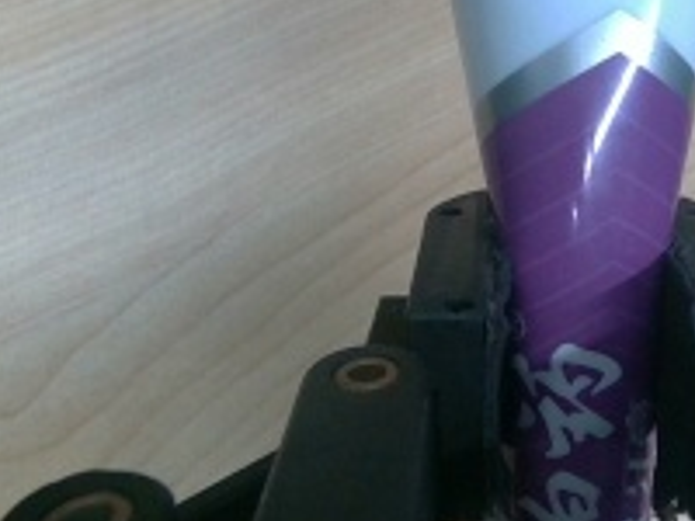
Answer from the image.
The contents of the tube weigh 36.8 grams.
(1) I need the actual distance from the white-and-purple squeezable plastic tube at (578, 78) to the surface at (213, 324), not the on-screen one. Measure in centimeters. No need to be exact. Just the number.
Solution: 14
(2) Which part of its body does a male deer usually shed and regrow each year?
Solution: A male deer usually sheds and regrows its antlers each year.
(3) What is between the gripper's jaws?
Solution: A purple and white tube
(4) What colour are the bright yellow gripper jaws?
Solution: They're black, not yellow.
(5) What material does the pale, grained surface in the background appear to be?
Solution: Wood
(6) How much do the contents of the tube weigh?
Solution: The contents of the tube weigh 36.8 grams.
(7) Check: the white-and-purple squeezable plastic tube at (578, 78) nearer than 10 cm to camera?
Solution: Yes
